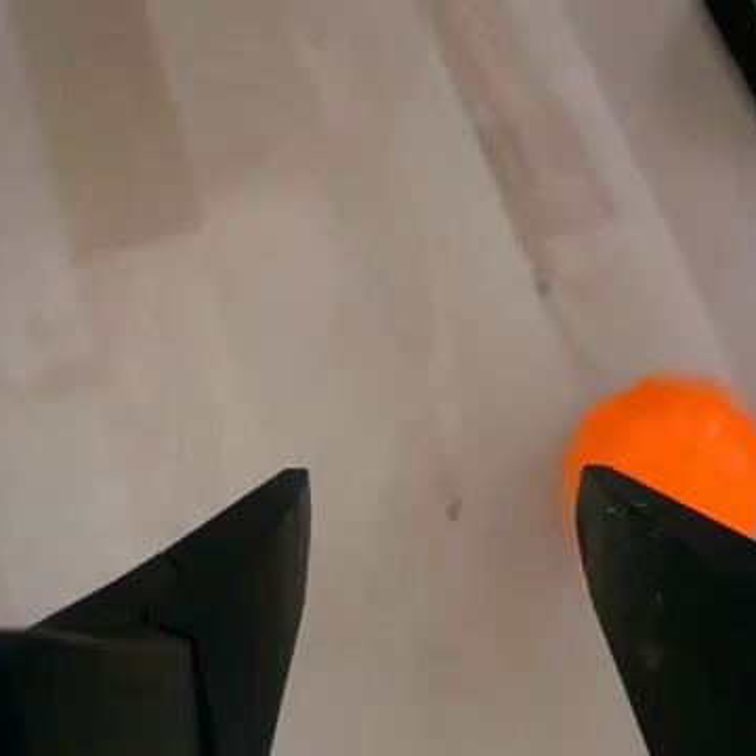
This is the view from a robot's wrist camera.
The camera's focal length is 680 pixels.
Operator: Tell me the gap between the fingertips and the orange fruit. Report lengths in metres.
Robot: About 0.087 m from the orange fruit.
